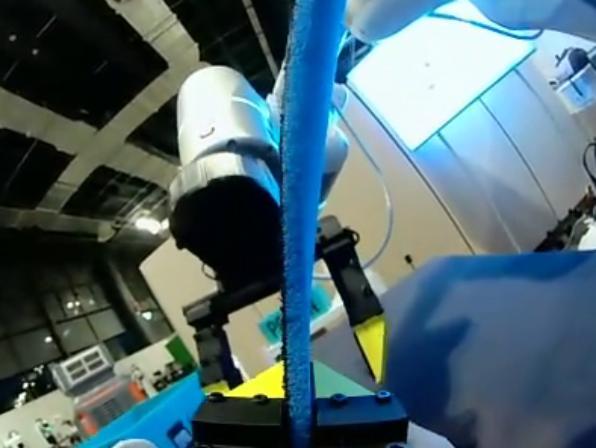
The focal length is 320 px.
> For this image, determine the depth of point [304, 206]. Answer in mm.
Approx. 65 mm.
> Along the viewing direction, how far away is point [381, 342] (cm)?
Approx. 16.5 cm.
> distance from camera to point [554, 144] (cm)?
Approx. 190.2 cm.
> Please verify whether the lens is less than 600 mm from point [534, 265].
Yes.
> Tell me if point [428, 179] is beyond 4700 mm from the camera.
No.
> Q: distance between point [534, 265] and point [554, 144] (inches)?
Approx. 94.6 in.
